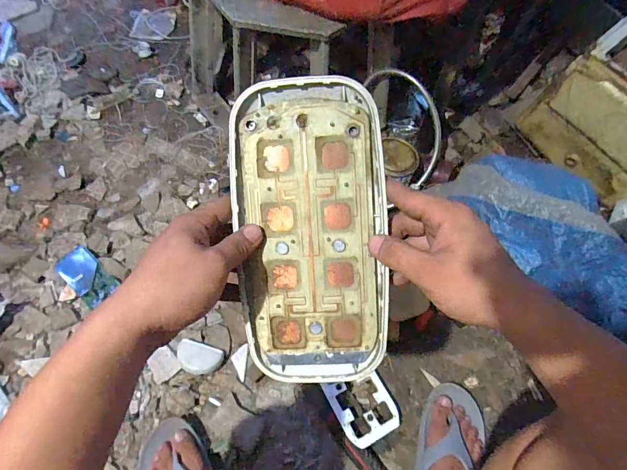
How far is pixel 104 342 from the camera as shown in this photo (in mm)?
223

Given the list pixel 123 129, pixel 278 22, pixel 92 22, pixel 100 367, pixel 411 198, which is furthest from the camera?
pixel 92 22

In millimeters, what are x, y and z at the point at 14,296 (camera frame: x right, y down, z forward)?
(-584, 120, 753)

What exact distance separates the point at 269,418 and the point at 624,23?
1.028m

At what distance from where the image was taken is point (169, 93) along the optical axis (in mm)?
1011

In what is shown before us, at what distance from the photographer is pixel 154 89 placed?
1020 mm

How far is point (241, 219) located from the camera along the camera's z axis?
1.041 feet

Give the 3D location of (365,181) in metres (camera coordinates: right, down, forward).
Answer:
(0.041, -0.043, 0.305)

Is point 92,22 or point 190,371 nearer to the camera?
point 190,371

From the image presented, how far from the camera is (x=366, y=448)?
659mm

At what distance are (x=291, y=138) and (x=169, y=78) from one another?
89.3 cm

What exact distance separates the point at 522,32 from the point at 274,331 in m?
1.045

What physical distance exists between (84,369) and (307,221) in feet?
0.585

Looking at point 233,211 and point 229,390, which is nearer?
point 233,211

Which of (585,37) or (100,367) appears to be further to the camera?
(585,37)

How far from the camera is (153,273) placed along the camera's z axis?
0.244 m

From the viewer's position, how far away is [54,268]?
0.793m

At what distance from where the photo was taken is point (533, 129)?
879 millimetres

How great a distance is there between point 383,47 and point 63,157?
77.2cm

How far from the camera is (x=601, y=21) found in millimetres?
1019

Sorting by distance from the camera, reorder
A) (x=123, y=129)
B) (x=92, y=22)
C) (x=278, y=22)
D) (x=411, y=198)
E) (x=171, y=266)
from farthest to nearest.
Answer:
(x=92, y=22) > (x=123, y=129) > (x=278, y=22) > (x=411, y=198) > (x=171, y=266)

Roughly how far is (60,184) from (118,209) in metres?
0.153

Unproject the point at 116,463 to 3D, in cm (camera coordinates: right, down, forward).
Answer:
(-32.7, 38.0, 64.8)
